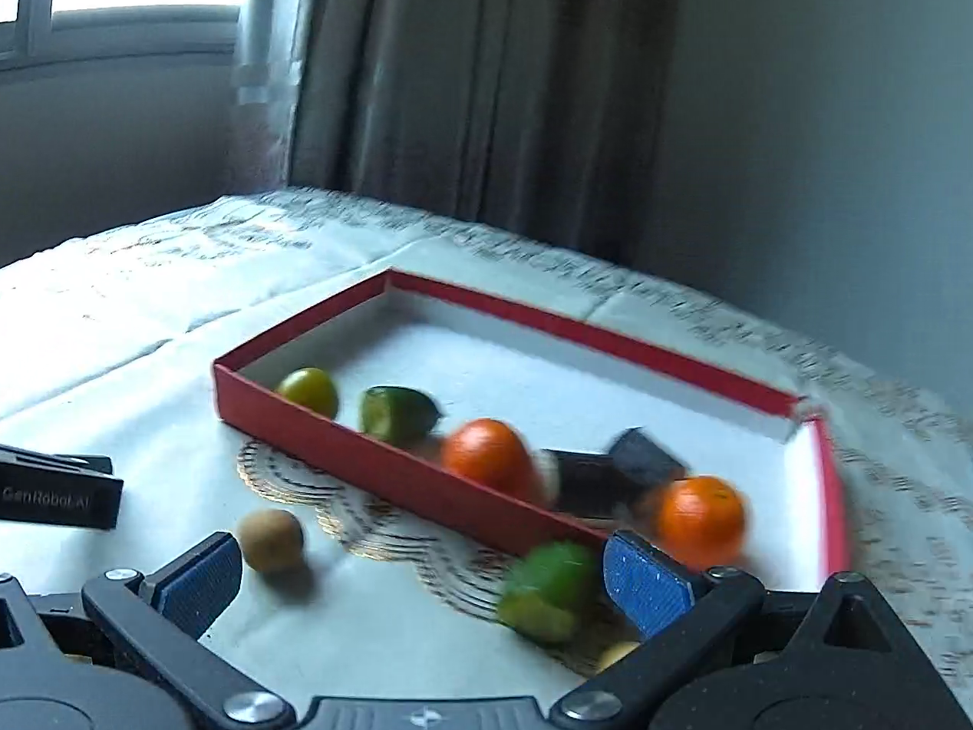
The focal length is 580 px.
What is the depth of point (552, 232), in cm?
120.0
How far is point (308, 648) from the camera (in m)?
0.19
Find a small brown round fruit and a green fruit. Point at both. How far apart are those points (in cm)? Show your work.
Small brown round fruit: at (268, 535), depth ~ 20.7 cm
Green fruit: at (400, 417), depth ~ 27.6 cm
Gap across the image ~ 6.3 cm
Depth gap = 27.6 - 20.7 = 6.9 cm
Total distance = sqrt(gap across the image**2 + depth gap**2) = sqrt(6.3**2 + 6.9**2) = 9.3 cm
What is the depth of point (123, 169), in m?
0.80
